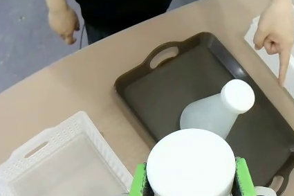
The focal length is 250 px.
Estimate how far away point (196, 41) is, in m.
0.594
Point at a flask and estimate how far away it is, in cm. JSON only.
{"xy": [218, 111], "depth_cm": 40.0}
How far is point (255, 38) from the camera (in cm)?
42.3
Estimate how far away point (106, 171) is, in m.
0.443
